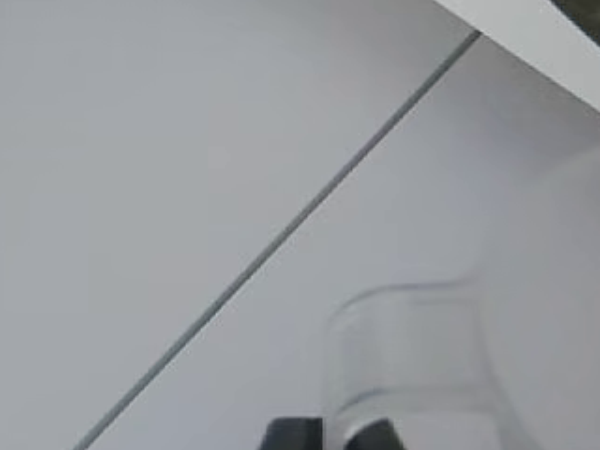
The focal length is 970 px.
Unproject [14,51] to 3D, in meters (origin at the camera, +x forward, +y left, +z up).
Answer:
(0.628, 0.180, 0.109)

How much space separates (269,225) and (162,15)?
0.165 meters

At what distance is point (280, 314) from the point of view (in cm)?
54.0

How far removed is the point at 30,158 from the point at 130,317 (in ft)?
0.405

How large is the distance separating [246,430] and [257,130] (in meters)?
0.183

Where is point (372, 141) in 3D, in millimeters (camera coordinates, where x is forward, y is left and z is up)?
(582, -43, 50)

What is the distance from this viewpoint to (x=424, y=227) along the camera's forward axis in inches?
21.69

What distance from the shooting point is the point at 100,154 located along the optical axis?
591 millimetres

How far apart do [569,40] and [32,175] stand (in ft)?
1.076

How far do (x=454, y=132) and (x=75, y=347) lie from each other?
251 millimetres

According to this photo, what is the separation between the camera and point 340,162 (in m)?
0.578

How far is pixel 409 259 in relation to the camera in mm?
544

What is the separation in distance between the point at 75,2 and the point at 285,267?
233 millimetres

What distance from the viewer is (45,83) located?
2.020 feet

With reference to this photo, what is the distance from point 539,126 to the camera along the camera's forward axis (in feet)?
1.855

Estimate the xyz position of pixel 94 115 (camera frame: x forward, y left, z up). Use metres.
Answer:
(0.603, 0.125, 0.067)

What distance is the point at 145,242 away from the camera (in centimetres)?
56.5

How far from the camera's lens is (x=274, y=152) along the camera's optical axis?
58.3 cm
